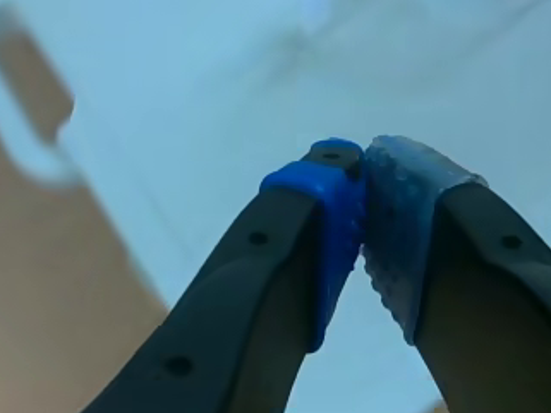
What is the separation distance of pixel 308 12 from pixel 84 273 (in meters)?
0.330

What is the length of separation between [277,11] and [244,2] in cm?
2.0

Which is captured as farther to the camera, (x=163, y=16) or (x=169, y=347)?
(x=163, y=16)

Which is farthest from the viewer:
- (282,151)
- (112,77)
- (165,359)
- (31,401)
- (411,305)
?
(31,401)

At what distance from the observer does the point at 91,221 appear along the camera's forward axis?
602 mm

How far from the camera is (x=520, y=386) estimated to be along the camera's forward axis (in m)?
0.081

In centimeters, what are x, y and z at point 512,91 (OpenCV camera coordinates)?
(11.4, -5.5, 31.7)

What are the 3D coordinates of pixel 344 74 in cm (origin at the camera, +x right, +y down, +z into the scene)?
(3.5, -6.7, 33.8)

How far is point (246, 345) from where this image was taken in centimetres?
7.5

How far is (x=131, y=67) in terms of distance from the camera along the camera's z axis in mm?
364

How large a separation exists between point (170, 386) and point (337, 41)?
0.299 metres

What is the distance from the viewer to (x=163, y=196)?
33.1 cm

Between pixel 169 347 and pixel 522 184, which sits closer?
pixel 169 347

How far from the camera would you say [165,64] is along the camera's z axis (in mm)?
361

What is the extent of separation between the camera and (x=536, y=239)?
0.091 metres

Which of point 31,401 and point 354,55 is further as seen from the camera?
point 31,401

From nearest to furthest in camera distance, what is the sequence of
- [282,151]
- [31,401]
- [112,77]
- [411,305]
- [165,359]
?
[165,359] → [411,305] → [282,151] → [112,77] → [31,401]

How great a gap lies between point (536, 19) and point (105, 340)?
1.334 feet

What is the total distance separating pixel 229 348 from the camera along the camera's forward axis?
7.4 cm

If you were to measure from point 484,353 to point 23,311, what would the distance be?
550 mm

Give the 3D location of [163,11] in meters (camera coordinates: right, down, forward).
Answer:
(-0.063, -0.110, 0.375)

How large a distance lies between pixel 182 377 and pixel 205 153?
0.270m

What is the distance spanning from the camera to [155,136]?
13.57 inches
